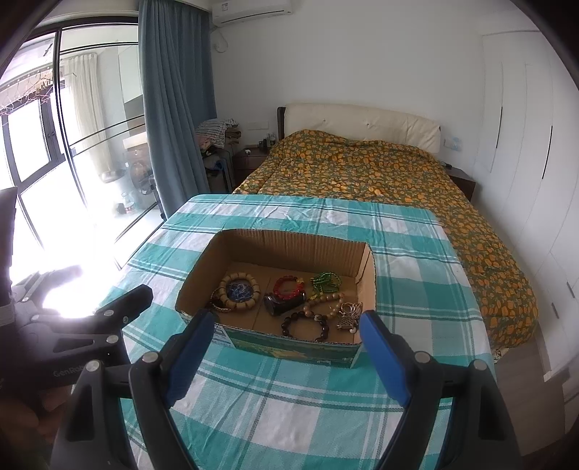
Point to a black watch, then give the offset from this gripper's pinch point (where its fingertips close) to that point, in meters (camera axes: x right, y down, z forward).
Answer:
(284, 304), offset (-0.002, 0.055, 0.232)

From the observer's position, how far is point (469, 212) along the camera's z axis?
3.704ft

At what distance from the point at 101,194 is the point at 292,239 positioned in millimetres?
2987

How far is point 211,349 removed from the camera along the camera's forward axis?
13.03 inches

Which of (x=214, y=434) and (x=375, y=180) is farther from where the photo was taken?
(x=375, y=180)

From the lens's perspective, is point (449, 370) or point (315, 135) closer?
point (449, 370)

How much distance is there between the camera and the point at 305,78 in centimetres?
179.7

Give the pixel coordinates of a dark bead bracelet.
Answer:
(307, 326)

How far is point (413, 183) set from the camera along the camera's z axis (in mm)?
1487

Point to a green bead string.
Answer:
(326, 282)

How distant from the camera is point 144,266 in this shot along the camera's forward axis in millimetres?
496

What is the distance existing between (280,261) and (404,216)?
0.424 metres

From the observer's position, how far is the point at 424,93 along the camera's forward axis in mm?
1538

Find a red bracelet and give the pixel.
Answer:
[288,286]

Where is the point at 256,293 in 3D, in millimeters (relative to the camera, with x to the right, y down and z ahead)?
(-54, 80, 402)

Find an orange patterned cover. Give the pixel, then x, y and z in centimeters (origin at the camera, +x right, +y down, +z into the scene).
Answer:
[380,170], at (81.3, -68.0, 169.2)

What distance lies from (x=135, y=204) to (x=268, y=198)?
2476mm

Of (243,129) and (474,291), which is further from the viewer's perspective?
(243,129)

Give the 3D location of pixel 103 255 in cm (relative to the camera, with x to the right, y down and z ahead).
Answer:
(-149.0, 4.5, 137.5)

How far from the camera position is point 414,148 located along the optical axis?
176.1cm

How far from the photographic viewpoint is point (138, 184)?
6.986 ft

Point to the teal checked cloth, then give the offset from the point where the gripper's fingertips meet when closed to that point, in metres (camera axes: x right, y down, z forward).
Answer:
[409,268], offset (0.277, 0.004, 0.313)

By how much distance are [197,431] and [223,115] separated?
280.7cm
